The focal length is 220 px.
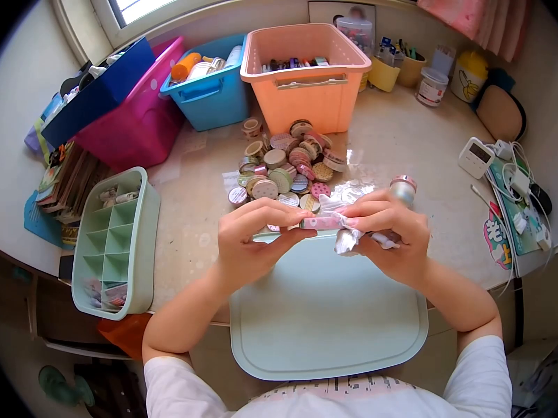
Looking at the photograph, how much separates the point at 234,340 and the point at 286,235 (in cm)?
20.0

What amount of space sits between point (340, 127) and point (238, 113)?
9.16 inches

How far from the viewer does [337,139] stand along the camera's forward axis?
43.2 centimetres

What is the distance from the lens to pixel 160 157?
461 millimetres

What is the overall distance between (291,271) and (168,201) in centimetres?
30.1

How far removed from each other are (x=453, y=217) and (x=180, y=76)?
25.76 inches

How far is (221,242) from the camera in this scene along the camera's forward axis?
0.680 ft

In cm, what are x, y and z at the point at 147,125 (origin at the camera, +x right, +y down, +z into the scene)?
(-28.7, -17.9, 37.5)

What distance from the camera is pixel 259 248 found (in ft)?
0.719

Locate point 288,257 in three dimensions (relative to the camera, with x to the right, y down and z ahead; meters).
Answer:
(0.014, 0.074, 0.321)

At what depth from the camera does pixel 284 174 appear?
1.139 feet

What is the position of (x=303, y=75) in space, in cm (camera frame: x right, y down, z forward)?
(3.5, -20.6, 28.2)

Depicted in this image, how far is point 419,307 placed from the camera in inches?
10.02

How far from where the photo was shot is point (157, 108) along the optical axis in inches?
15.46

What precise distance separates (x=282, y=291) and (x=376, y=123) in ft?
1.360

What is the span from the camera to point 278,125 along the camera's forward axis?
401mm

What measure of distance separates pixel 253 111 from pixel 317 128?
6.73 inches

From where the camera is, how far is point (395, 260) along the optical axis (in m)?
0.197
